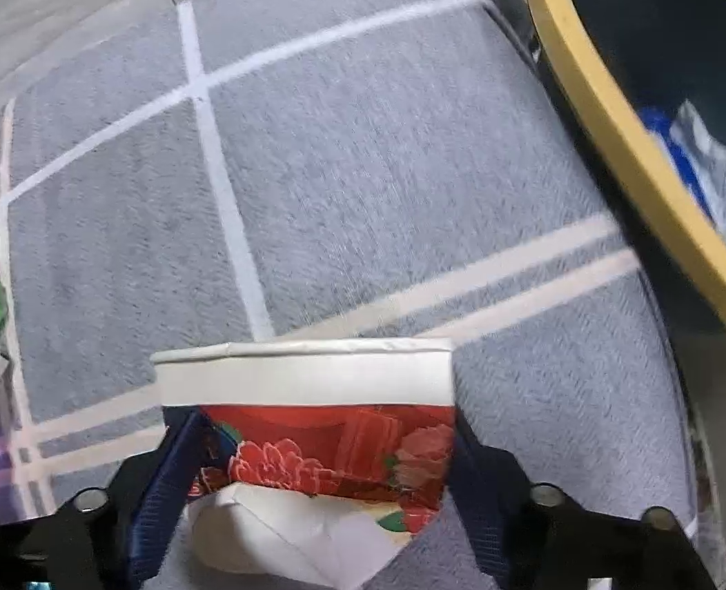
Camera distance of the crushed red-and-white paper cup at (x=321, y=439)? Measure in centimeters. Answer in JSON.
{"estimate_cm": 10}
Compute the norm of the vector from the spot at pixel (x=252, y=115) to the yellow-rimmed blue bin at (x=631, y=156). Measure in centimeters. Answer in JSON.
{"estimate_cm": 14}
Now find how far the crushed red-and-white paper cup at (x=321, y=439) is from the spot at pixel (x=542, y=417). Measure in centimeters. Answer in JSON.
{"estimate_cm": 7}
